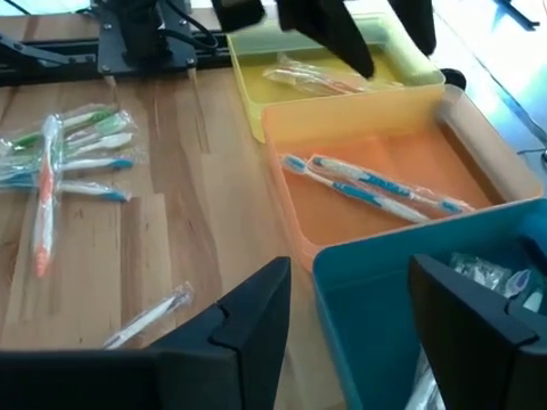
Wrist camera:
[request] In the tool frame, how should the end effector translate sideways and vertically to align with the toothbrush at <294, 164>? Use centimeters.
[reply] Left 4.1 centimeters, then down 4.8 centimeters.
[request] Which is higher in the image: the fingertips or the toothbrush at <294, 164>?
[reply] The toothbrush at <294, 164>.
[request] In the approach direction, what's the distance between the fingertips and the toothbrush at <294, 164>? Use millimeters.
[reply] Roughly 312 millimeters.
